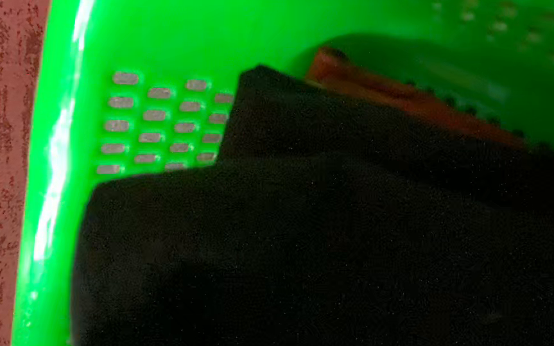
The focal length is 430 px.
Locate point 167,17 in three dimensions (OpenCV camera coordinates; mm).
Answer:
(-30, -39, 112)

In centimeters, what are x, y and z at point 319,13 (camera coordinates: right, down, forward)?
(1.1, -4.2, 12.5)

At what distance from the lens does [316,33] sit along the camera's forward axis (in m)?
0.137

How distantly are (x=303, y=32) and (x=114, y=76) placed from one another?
0.059 metres

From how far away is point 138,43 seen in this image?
0.114 metres

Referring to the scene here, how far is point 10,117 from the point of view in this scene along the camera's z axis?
358 millimetres

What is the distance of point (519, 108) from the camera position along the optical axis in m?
0.129

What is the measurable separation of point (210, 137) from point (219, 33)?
0.039 meters

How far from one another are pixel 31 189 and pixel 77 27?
5.4cm

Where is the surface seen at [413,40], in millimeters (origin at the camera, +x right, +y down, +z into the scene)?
(37, -35, 131)

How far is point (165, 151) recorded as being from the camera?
143 millimetres

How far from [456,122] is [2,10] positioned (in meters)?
0.367

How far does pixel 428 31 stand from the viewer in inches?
4.82

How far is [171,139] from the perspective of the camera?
142mm

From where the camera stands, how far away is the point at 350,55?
0.148 meters

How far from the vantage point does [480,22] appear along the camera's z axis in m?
0.106

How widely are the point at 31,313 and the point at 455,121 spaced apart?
0.153 meters

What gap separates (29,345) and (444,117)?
16.2 cm
